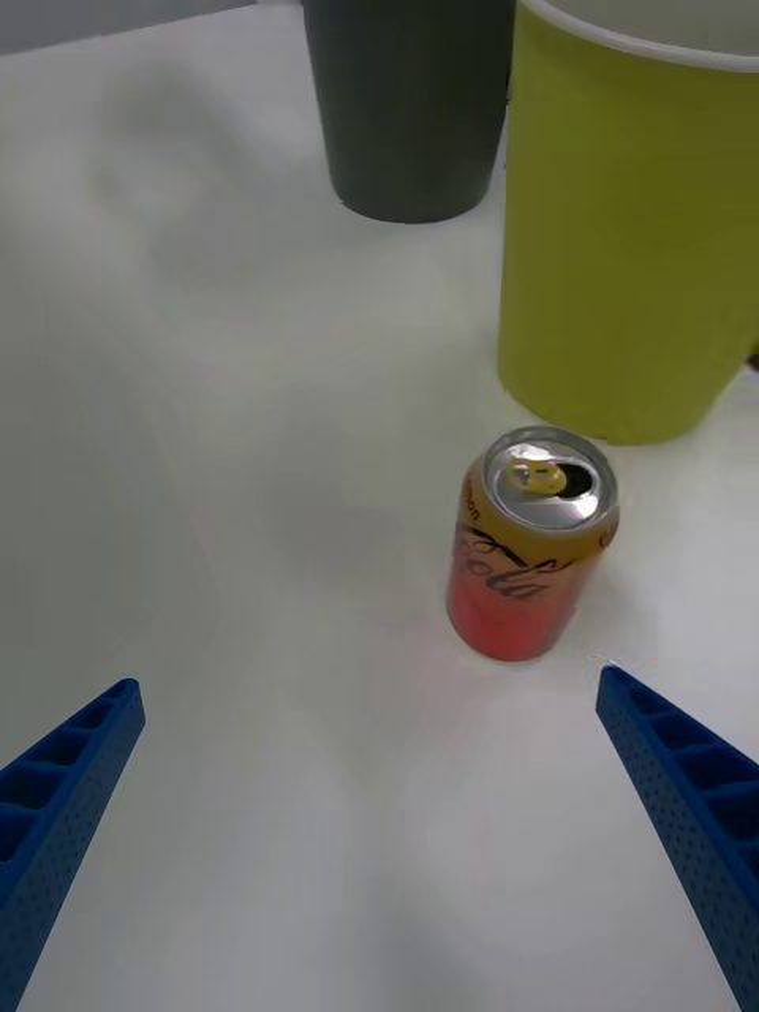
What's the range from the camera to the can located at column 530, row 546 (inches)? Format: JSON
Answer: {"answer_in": 9.5}
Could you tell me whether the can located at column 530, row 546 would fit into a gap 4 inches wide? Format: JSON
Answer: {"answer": true}
